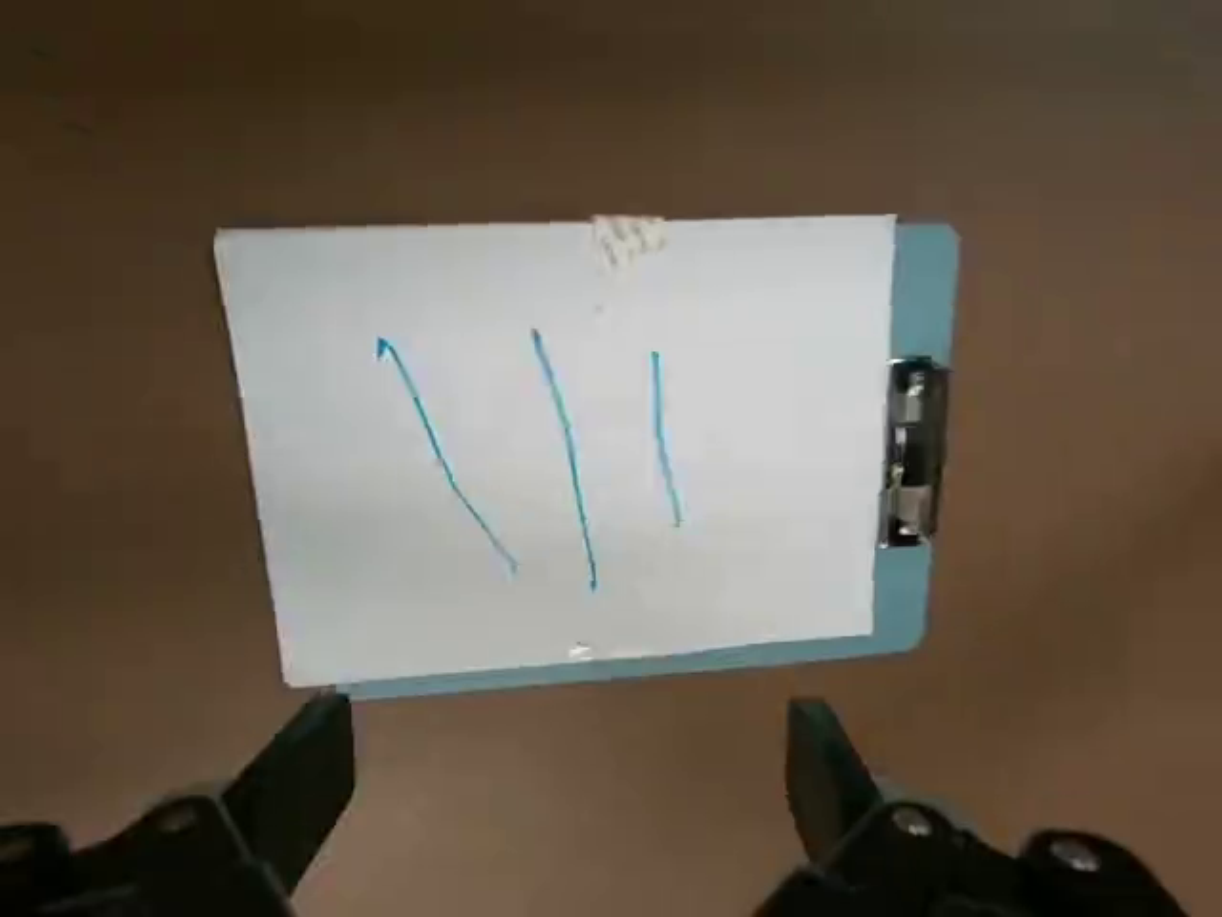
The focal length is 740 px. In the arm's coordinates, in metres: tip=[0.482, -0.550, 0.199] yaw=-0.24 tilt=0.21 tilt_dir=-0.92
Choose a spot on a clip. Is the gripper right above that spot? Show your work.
Clip: pixel (913, 478)
Spot straight below the gripper: (534, 469)
Gap right in the image ≈ 0.193 m
Gap up in the image ≈ -0.013 m
Image right, in the arm's axes = (cos(yaw), sin(yaw)) = (cos(-0.24), sin(-0.24)) = (0.971, -0.238)
Image up, in the arm's axes = (-sin(yaw), cos(yaw)) = (0.238, 0.971)
Move = gap right × image right + gap up × image up = 0.193 × (0.971, -0.238) + (-0.013) × (0.238, 0.971) = (0.184, -0.059) m
Goal = tip + move = (0.482, -0.550) + (0.184, -0.059) = (0.666, -0.609) m
Length of the move = √(0.184² + (-0.059)²) = 0.193 m
Lined up (within 0.02 m)? 0.193 ≥ 0.02, so no
